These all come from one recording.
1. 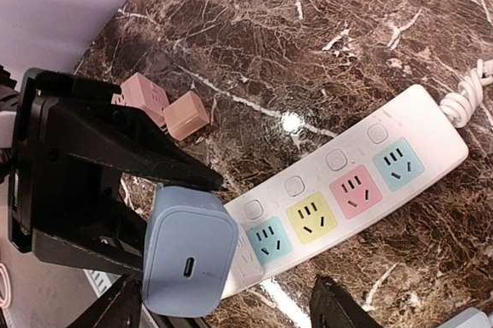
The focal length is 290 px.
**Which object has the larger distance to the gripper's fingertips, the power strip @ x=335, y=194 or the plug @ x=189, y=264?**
the power strip

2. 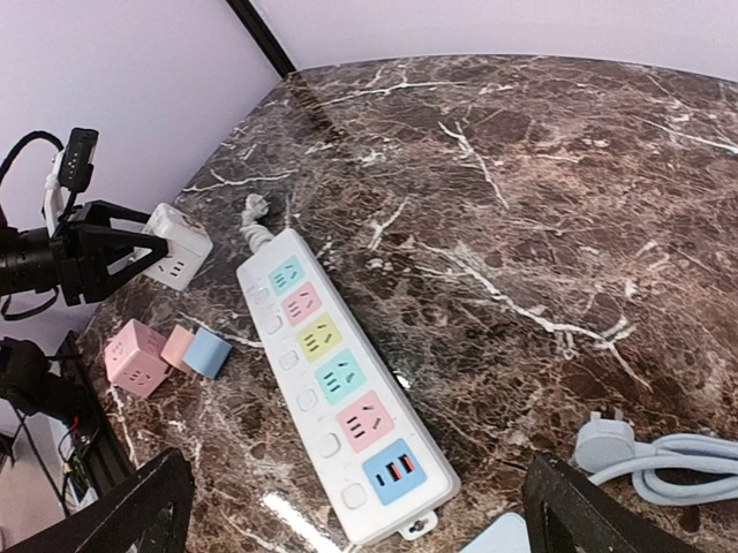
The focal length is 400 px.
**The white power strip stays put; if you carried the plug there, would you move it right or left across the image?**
left

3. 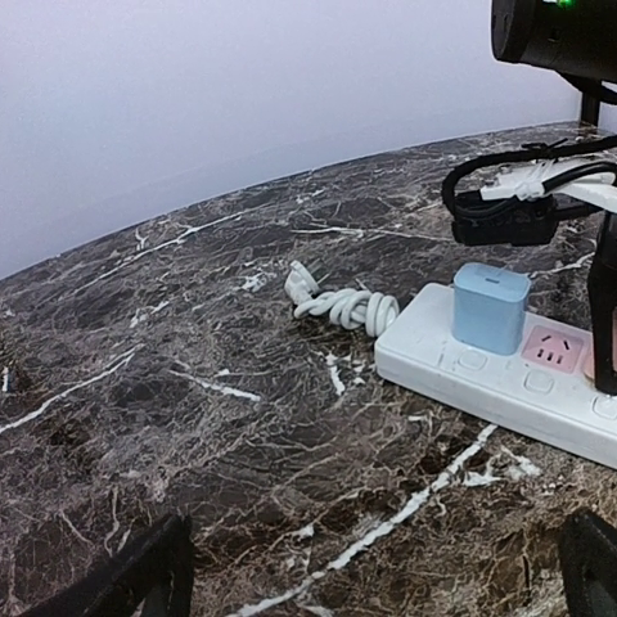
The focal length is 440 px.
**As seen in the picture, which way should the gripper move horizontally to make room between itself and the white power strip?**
left

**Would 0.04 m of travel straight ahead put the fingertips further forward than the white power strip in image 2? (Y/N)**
N

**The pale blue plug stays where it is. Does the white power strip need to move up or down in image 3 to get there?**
up

